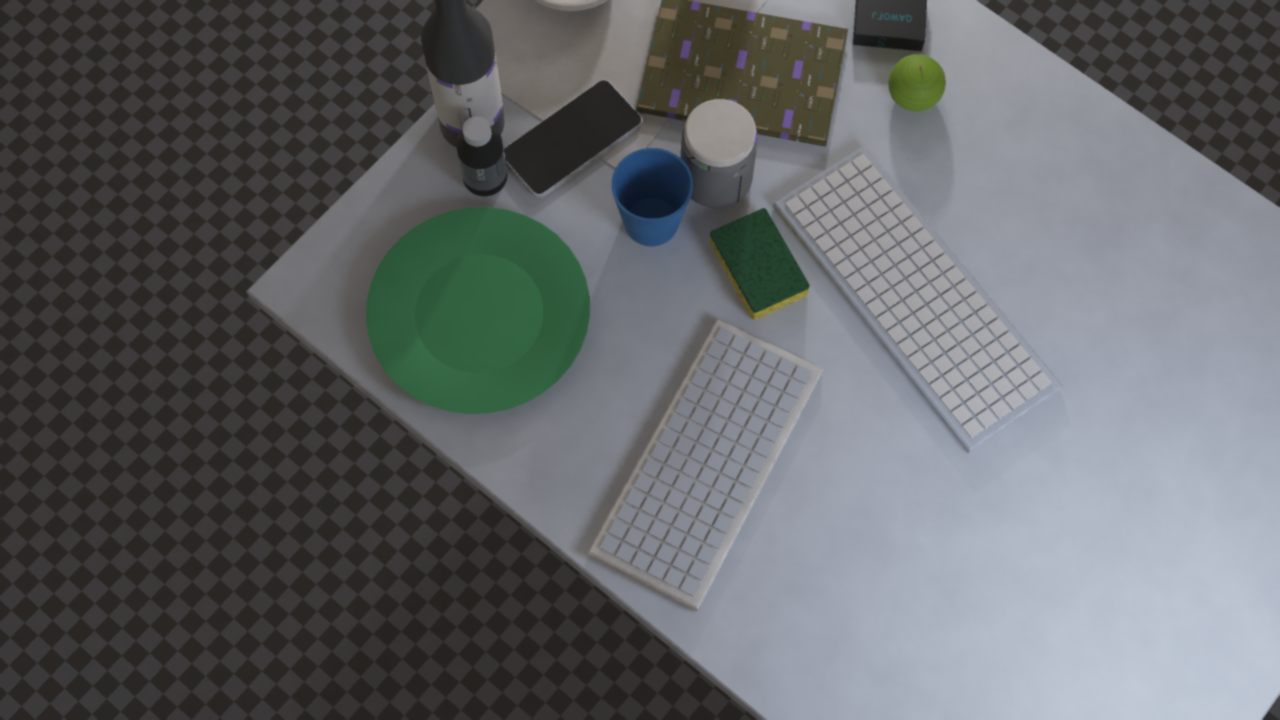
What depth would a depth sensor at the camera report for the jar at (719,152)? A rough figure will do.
About 187 centimetres.
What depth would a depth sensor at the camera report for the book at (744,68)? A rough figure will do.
About 202 centimetres.
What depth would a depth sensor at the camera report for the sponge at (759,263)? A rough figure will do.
About 192 centimetres.
